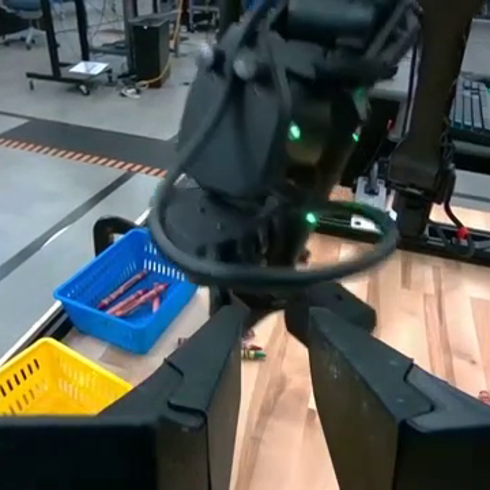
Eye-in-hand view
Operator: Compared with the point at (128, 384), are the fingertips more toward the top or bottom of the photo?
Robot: Top
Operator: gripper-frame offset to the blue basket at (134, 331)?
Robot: Left 11.3 cm, down 17.0 cm and forward 28.5 cm
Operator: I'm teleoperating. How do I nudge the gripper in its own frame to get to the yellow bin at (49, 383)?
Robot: Left 18.7 cm, down 20.4 cm and forward 24.8 cm
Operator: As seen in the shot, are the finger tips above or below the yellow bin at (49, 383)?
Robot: Above
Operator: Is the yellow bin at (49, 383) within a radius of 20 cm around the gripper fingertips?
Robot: No
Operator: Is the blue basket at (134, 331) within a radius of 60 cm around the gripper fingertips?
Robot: Yes
